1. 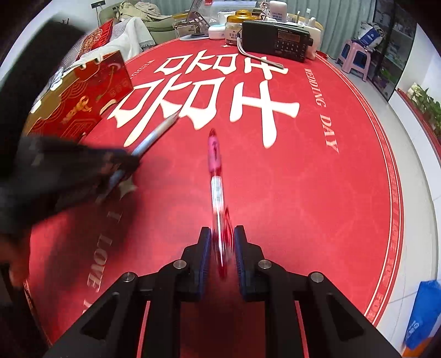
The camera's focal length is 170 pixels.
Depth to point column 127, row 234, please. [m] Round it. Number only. 0.13
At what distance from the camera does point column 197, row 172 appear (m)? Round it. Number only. 0.16
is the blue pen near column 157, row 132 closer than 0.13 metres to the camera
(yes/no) no
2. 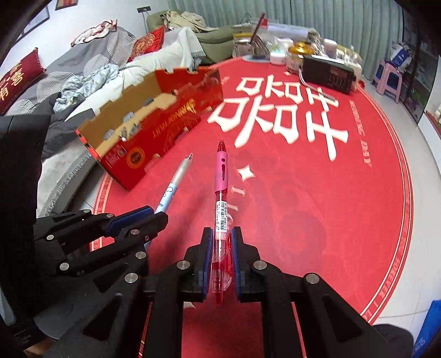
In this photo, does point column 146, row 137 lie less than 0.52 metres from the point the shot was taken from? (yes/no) yes
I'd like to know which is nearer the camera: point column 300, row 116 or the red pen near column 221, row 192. red pen near column 221, row 192
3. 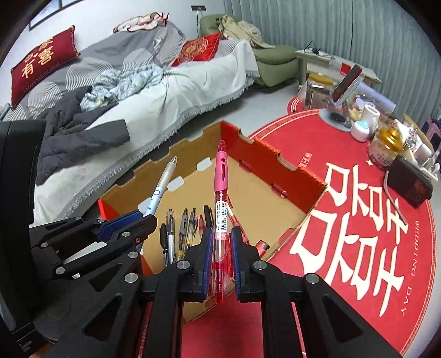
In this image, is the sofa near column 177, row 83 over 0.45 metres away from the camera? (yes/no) yes
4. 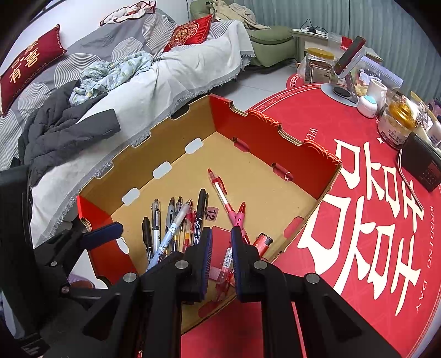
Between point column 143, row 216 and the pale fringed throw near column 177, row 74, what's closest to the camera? point column 143, row 216
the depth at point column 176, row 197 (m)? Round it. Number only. 0.27
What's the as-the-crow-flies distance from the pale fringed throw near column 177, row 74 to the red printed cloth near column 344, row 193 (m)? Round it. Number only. 0.94
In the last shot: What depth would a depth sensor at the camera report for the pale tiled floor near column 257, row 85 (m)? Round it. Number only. 1.28
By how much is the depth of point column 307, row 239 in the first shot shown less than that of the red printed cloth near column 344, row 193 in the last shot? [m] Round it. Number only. 0.11
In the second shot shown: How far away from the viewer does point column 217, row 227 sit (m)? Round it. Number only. 0.12
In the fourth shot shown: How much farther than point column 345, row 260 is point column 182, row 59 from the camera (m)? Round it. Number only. 0.58
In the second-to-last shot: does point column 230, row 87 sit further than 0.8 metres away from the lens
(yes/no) yes
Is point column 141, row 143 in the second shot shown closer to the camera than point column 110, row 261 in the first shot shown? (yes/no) no
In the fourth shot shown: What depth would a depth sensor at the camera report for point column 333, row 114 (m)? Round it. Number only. 0.33
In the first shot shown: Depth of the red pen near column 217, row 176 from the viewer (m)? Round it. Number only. 0.15
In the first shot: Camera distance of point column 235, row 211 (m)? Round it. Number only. 0.14
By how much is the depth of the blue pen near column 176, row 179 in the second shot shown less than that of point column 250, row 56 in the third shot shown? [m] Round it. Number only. 0.90
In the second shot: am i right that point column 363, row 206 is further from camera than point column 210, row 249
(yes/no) yes
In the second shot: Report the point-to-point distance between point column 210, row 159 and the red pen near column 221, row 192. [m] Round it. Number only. 0.15
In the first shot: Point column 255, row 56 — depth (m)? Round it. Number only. 0.30
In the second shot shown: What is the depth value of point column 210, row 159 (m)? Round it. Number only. 0.27
